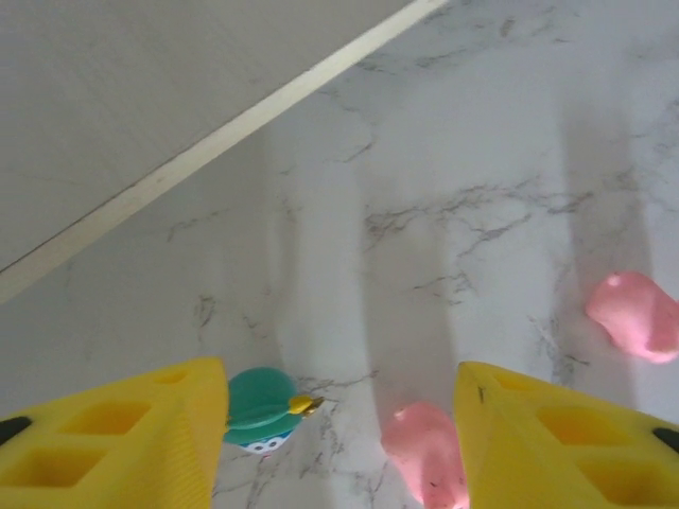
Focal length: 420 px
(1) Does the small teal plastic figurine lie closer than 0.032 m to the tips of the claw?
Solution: No.
